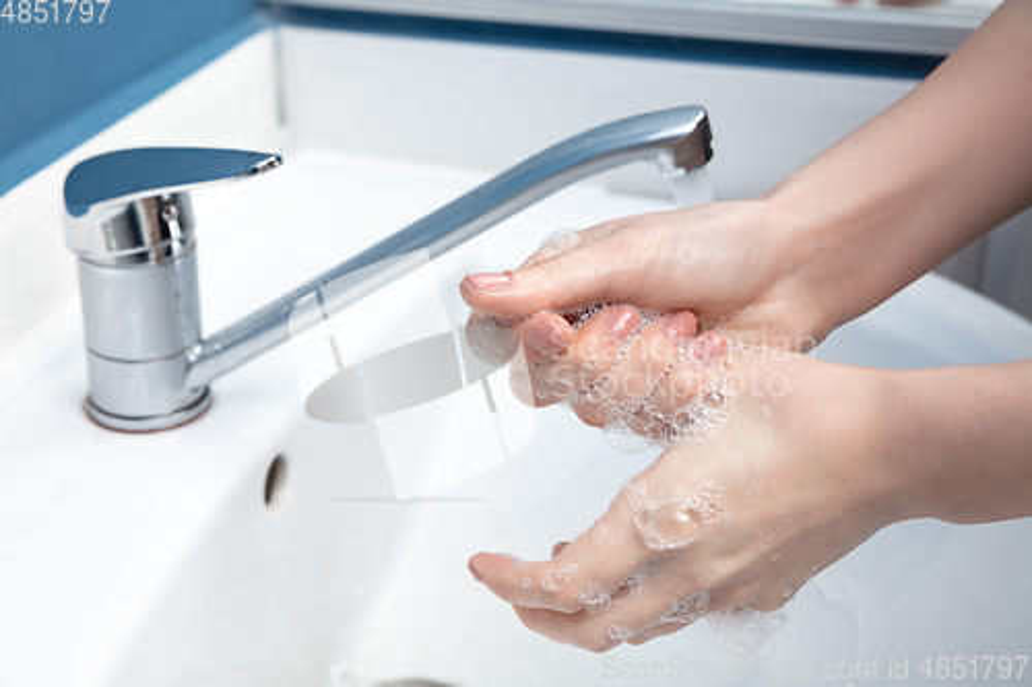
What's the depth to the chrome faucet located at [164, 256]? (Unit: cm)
58.5
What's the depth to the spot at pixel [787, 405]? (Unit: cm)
56.5
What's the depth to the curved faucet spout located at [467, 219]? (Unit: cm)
58.9
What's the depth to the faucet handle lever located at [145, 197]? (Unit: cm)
55.8
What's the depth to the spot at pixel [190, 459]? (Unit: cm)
61.7
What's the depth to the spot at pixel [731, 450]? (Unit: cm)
56.3
